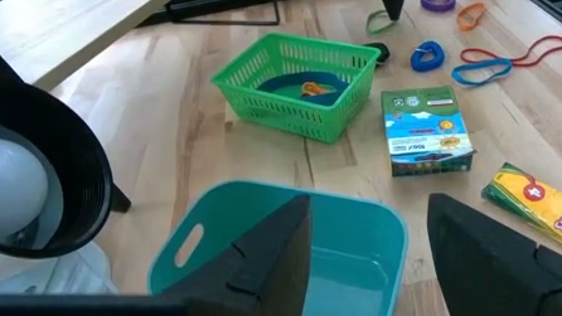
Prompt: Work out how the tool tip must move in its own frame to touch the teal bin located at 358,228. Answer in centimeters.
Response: The gripper should go 0.6 centimeters to the right, 10.4 centimeters down and 15.3 centimeters forward.

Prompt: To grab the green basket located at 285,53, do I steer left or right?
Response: The answer is left.

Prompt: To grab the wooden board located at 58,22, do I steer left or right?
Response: The answer is left.

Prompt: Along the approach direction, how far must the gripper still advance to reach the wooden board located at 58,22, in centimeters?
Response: 28.6 centimeters in the pointing direction.

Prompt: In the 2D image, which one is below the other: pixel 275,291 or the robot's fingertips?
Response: Pixel 275,291 appears below the robot's fingertips in the 2D image.

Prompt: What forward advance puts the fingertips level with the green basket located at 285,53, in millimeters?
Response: 403 millimeters along the approach axis.

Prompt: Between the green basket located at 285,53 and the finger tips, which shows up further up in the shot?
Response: In the shot, the green basket located at 285,53 appears further up.

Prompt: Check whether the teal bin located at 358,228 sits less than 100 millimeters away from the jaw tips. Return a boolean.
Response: false

